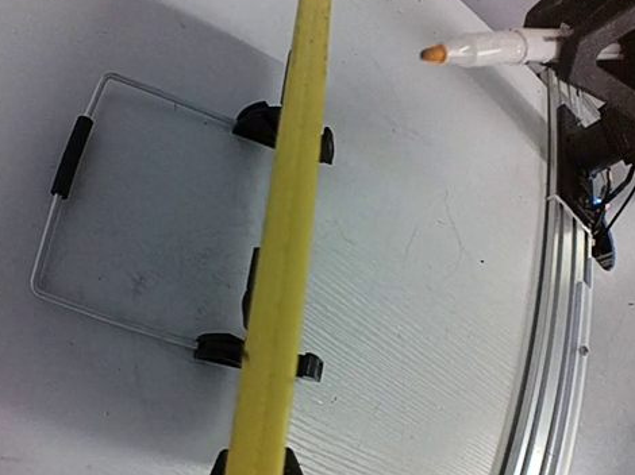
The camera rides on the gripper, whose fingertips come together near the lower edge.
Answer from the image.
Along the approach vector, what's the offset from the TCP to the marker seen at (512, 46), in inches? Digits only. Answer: 1.8
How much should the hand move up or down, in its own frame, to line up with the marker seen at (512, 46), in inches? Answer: up 3.4
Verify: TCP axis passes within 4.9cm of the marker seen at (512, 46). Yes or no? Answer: No.
